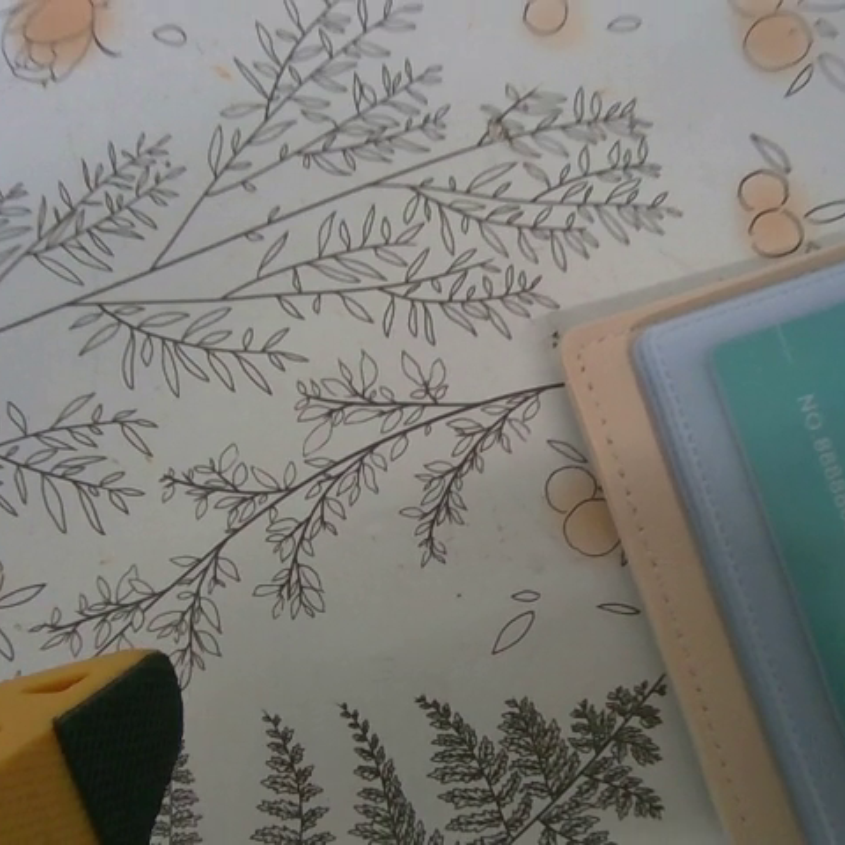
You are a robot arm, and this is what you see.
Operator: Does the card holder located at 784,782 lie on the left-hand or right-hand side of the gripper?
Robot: right
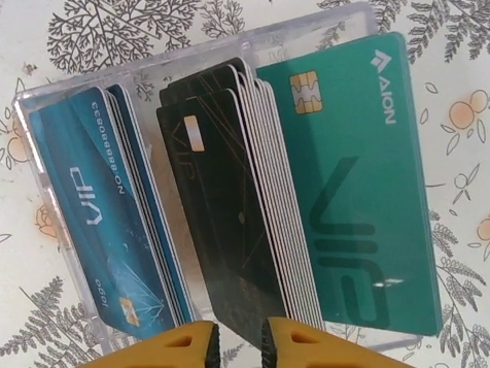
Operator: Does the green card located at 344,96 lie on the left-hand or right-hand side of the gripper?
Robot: right
